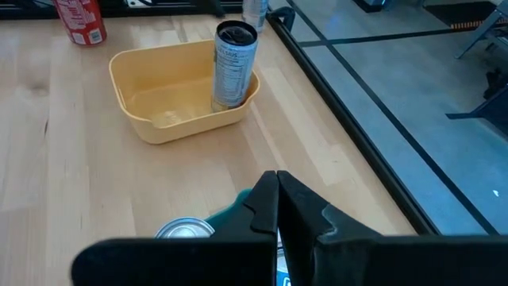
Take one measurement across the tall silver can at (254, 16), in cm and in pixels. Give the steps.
Physical size ≈ 5.4 cm
Edges: (242, 16), (265, 16)
Size in pixels = 265 - 242 = 23 px
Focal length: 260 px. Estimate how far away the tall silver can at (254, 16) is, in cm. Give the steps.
Depth = focal length · physical size / size in pixels = 260 · 5.4 / 23 = 61.0 cm
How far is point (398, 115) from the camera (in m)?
1.884
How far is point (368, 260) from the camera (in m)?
0.040
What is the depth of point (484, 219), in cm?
148.5
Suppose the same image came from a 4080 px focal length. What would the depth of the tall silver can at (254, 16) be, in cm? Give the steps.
Depth = focal length · physical size / size in pixels = 4080 · 5.4 / 23 = 957.9 cm
